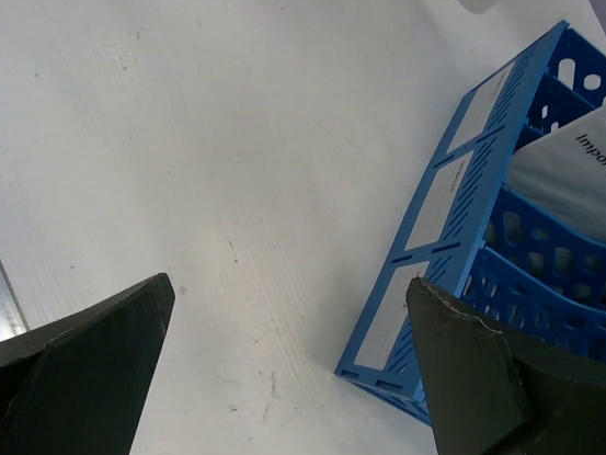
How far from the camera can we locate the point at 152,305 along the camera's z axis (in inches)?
5.16

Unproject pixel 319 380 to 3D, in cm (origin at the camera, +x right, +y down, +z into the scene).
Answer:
(1.4, 12.7, 35.1)

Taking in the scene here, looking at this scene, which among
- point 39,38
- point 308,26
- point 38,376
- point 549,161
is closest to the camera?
point 38,376

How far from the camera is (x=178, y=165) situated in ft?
1.164

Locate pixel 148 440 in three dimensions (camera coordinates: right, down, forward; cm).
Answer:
(-11.3, 15.5, 30.7)

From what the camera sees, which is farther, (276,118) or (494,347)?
(276,118)

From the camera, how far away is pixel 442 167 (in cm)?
38.7

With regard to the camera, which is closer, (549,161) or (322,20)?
(549,161)

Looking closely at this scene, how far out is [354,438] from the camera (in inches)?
13.78

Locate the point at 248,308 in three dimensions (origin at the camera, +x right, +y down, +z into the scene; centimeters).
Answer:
(-4.4, 6.6, 34.7)

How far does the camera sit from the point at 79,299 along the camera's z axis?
313mm

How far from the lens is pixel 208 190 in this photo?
358 millimetres

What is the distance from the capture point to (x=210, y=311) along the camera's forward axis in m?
0.339

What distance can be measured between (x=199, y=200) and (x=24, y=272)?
13.6cm

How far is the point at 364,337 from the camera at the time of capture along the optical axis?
1.118ft

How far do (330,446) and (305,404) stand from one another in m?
0.041

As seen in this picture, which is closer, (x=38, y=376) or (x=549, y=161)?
(x=38, y=376)

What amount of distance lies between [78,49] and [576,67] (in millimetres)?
414

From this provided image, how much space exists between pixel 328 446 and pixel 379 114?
304mm

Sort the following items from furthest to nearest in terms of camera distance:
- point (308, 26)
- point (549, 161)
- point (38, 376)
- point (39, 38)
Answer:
point (308, 26) → point (39, 38) → point (549, 161) → point (38, 376)

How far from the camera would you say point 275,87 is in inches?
15.54

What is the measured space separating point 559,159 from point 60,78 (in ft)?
1.228
